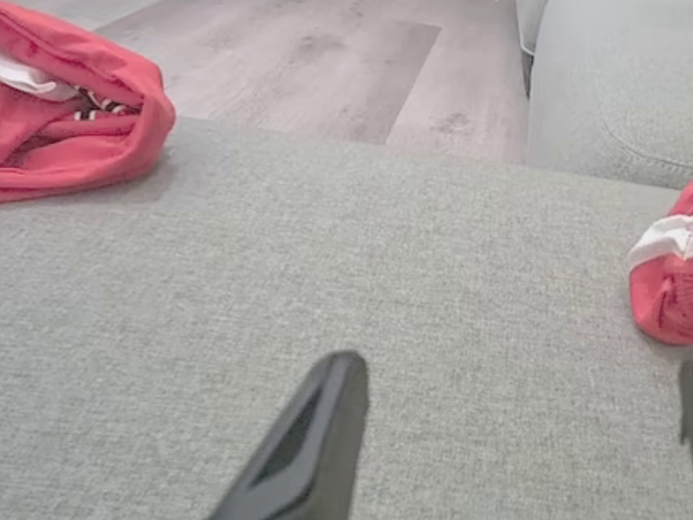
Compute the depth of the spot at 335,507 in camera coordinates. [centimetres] 8.8 cm
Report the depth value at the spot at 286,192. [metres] 0.379 m
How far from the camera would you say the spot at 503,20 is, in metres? 2.576 m
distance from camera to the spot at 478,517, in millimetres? 204 mm
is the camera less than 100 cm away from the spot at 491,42 No
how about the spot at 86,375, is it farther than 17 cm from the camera Yes
